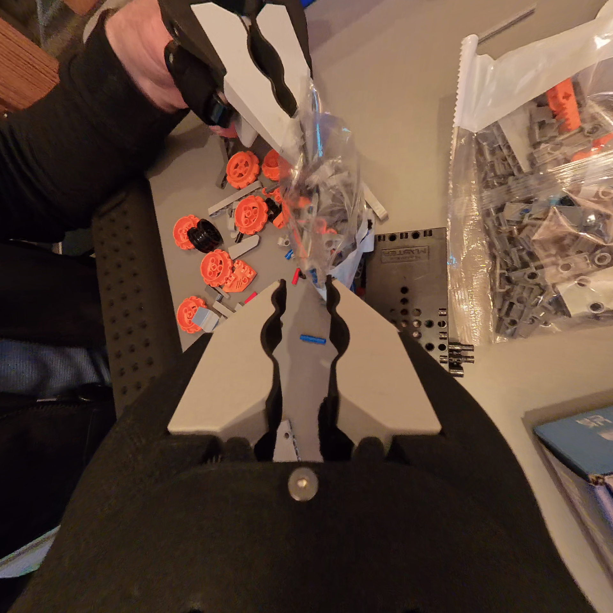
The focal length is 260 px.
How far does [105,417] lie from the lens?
1.003 feet

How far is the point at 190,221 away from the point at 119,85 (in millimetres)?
127

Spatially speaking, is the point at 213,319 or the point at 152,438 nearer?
the point at 152,438

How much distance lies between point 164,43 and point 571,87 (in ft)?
0.890

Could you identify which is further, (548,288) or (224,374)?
(548,288)

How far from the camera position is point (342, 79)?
0.250 metres

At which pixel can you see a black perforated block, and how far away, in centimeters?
[408,282], 18.8 centimeters

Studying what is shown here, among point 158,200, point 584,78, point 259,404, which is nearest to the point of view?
point 259,404

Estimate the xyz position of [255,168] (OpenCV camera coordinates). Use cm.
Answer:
(-5.3, -14.4, 26.7)

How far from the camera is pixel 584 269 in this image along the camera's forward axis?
0.507 ft

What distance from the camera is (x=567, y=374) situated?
6.65 inches

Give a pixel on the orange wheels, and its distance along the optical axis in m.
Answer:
(215, 265), 0.273 m

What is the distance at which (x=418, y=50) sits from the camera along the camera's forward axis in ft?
0.738

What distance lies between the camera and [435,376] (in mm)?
77

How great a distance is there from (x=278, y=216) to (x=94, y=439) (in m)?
0.327

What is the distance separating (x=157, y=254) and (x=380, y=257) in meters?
0.266

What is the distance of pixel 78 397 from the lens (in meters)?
0.292

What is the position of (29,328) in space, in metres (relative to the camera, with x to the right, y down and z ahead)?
(-0.294, 0.024, 0.273)

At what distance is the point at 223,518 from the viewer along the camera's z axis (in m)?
0.045
